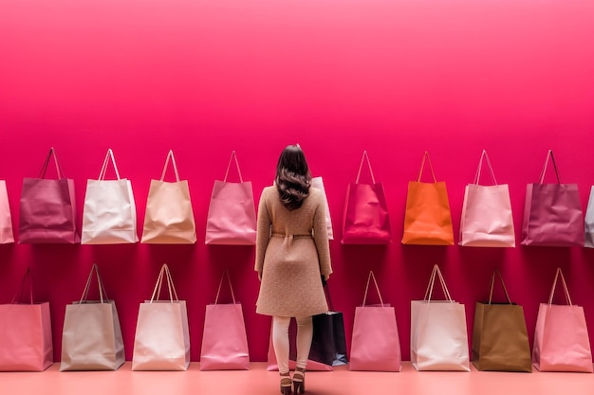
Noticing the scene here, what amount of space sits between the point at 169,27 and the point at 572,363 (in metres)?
4.23

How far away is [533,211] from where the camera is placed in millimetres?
4117

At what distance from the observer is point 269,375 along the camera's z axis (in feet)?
13.0

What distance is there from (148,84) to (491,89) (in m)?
2.91

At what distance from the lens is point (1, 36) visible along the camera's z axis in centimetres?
439

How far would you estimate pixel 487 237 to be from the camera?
406cm

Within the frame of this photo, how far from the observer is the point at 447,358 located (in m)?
4.04

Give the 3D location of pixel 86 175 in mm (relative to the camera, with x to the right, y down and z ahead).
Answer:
(-1764, -183, 4383)

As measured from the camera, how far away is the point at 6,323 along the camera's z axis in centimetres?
405

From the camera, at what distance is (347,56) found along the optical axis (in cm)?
444

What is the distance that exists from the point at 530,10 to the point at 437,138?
1355 millimetres

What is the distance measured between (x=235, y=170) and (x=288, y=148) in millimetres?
1157

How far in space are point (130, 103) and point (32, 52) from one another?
925 mm

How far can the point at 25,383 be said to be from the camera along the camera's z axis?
3730 mm

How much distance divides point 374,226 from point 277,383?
54.3 inches

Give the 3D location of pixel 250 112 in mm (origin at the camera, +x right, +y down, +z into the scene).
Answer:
(-389, -722, 4414)

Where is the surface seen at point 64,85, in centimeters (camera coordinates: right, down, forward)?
(-195, -94, 439)

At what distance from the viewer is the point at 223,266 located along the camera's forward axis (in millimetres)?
4367
